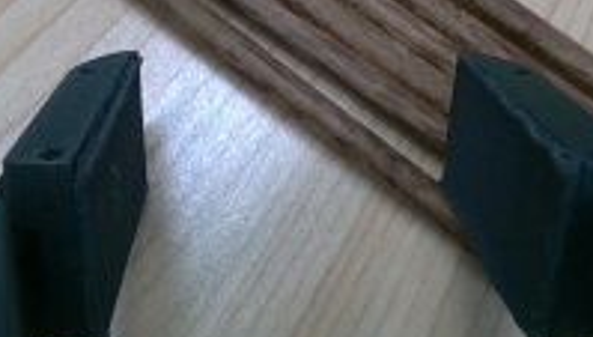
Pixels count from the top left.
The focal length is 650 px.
Tell me the distance from the viewpoint to pixel (x=227, y=308).
Looks like 10.5 cm.
does pixel (x=555, y=25) sit closer to the lens than pixel (x=517, y=174) does
Reply YES or NO.
NO
Can you see whether pixel (x=99, y=123) or pixel (x=582, y=90) is farther from the camera?
The more distant is pixel (x=582, y=90).
pixel (x=573, y=278) or pixel (x=251, y=108) nearer to camera
Pixel (x=573, y=278).
